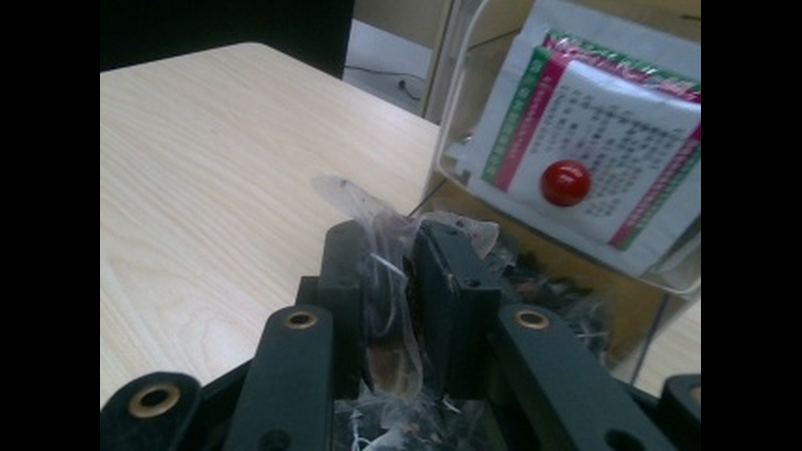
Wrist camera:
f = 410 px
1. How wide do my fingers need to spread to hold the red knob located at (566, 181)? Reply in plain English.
The real width of the red knob located at (566, 181) is roughly 0.017 metres.
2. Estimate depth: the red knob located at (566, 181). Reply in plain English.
The distance between the lens and the red knob located at (566, 181) is 0.147 metres.
